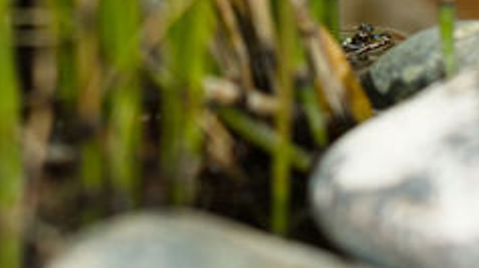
Measure how far the gray rock at <427, 57> and the frog at <369, 45> are from each other. Report lengths in inches. Answer in JSON.
=> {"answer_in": 4.3}
